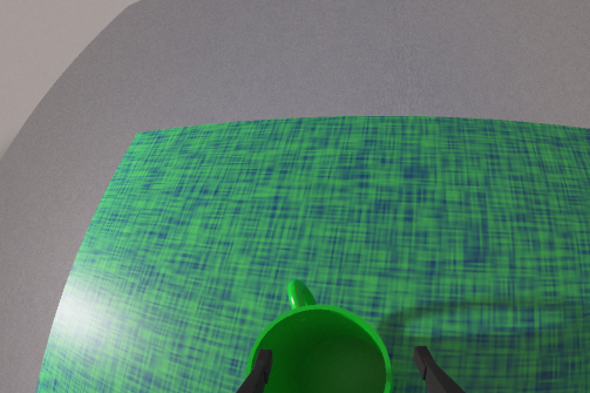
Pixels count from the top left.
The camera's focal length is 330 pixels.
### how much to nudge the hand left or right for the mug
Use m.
0.012 metres left.

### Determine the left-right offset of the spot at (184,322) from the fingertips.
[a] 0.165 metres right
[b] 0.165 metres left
b

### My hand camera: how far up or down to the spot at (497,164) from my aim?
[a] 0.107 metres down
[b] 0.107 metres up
b

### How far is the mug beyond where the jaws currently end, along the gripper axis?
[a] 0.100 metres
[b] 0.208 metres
a

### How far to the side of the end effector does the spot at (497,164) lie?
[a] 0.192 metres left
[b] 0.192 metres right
b

